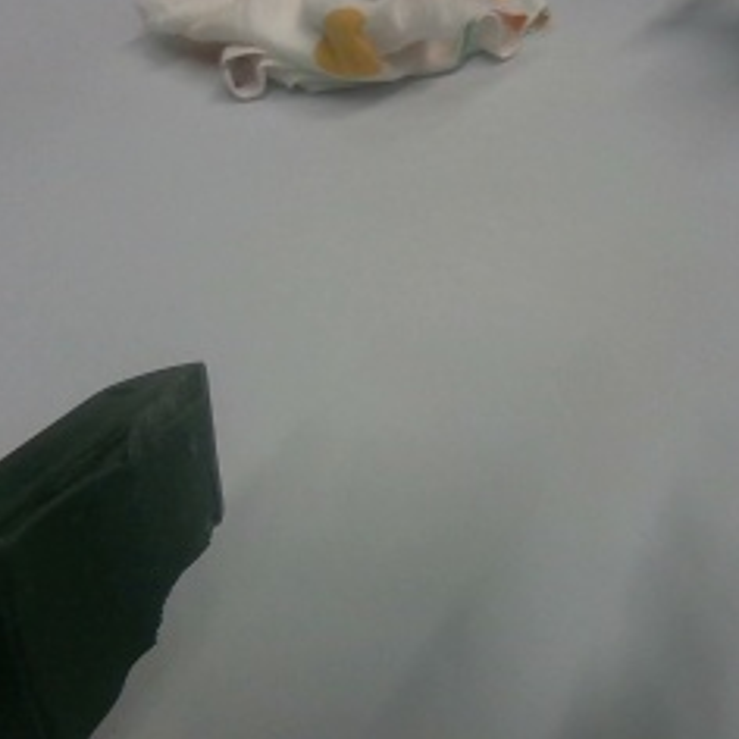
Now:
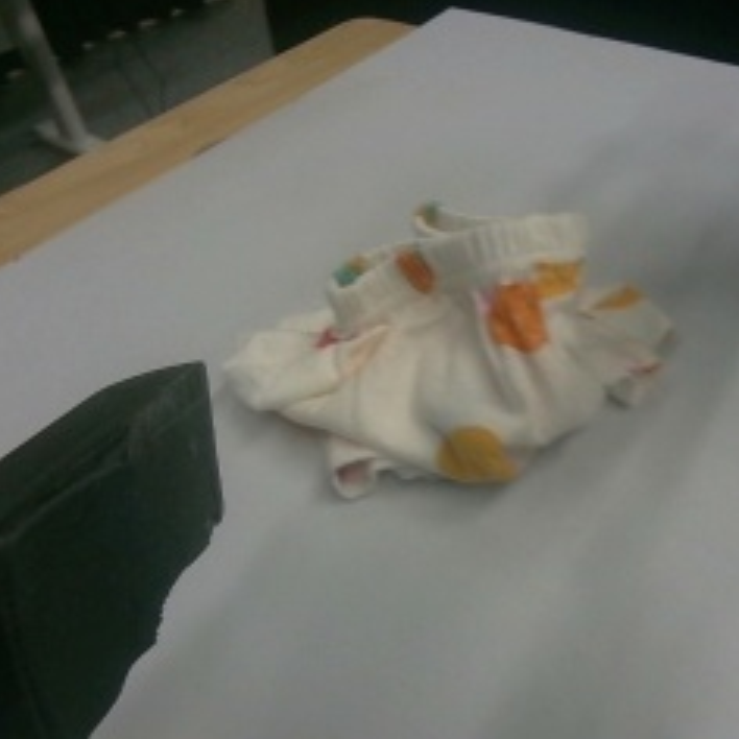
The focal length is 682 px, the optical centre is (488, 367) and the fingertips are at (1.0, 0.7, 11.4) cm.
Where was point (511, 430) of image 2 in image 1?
[375, 9]
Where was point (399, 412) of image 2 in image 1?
[286, 20]
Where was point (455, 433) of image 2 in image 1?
[328, 18]
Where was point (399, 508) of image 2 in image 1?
[284, 107]
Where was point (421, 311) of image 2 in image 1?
out of view
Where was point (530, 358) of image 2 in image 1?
out of view
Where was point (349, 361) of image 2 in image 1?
out of view
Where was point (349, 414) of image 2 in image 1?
[240, 19]
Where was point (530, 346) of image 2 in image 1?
out of view
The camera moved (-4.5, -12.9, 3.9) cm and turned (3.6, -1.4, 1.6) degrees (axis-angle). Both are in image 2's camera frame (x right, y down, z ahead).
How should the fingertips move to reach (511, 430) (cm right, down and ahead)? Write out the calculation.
In image 1: (375, 9)
Lens distortion: small
Corrected for the turn = (375, 9) rotated by (-3.6, 1.4, -1.6) degrees = (386, 66)
Parallax in y = 66 − 430 = -364 px
Pixels from centre = 66 − 367 = -301 px
Depth = (focal length × move down − pixels from centre × move ahead) / parallax = (682 × (-12.9) − (-301) × 3.9) / (-364) = (-8797.8 − (-1173.9)) / (-364) = -7623.9 / (-364) = 20.9 cm
Right of the camera = (x − centre x) × depth / focal length = (511 − 488) × 20.9 / 682 = 0.7 cm
Down from the camera = (y − centre y) × depth / focal length = (430 − 367) × 20.9 / 682 = 1.9 cm
From the fingertips = (right, down, depth) − fingertips = (0.7, 1.9, 20.9) − (1.0, 0.7, 11.4) = (-0.3, 1.2, 9.5) cm
Between the fingers? no
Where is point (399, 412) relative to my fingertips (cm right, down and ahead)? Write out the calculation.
In image 1: (286, 20)
Lens distortion: small
Corrected for the turn = (286, 20) rotated by (-3.6, 1.4, -1.6) degrees = (301, 80)
Parallax in y = 80 − 412 = -332 px
Pixels from centre = 80 − 367 = -287 px
Depth = (focal length × move down − pixels from centre × move ahead) / parallax = (682 × (-12.9) − (-287) × 3.9) / (-332) = (-8797.8 − (-1119.3)) / (-332) = -7678.5 / (-332) = 23.1 cm
Right of the camera = (x − centre x) × depth / focal length = (399 − 488) × 23.1 / 682 = -3.0 cm
Down from the camera = (y − centre y) × depth / focal length = (412 − 367) × 23.1 / 682 = 1.5 cm
From the fingertips = (right, down, depth) − fingertips = (-3.0, 1.5, 23.1) − (1.0, 0.7, 11.4) = (-4.0, 0.8, 11.7) cm
Between the fingers? no
